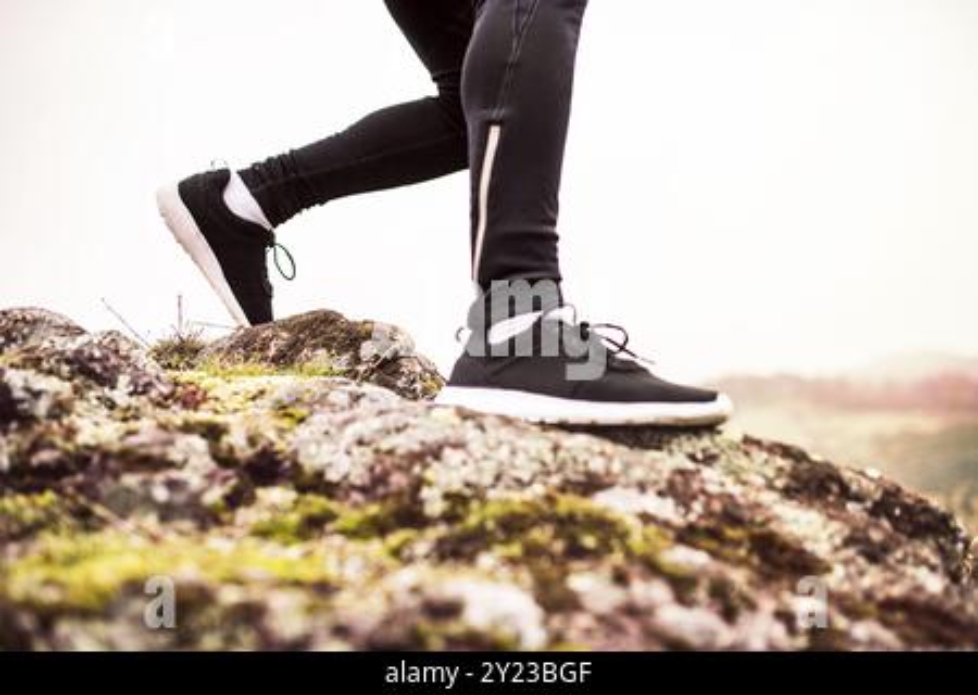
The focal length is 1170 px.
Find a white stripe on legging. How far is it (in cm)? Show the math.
Position in the image: (485, 194)
Opposite edges: (474, 279), (494, 124)
Apparent size = √((494 - 474)² + (279 - 124)²) = 156 px
Real size ≈ 14.3 cm
Distance = focal length · real size / apparent size = 1170 · 14.3 / 156 = 107.2 cm
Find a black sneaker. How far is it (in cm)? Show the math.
Position in the image: (572, 378)
Opposite edges: (459, 359), (731, 405)
Apparent size = √((731 - 459)² + (405 - 359)²) = 276 px
Real size ≈ 24.8 cm
Distance = focal length · real size / apparent size = 1170 · 24.8 / 276 = 105.1 cm
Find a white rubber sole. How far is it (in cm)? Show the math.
Position in the image: (585, 409)
Opposite edges: (435, 400), (729, 418)
Apparent size = √((729 - 435)² + (418 - 400)²) = 295 px
Real size ≈ 26.1 cm
Distance = focal length · real size / apparent size = 1170 · 26.1 / 295 = 103.5 cm
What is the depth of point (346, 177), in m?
1.381
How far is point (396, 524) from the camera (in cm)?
87.4
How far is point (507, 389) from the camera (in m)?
1.064
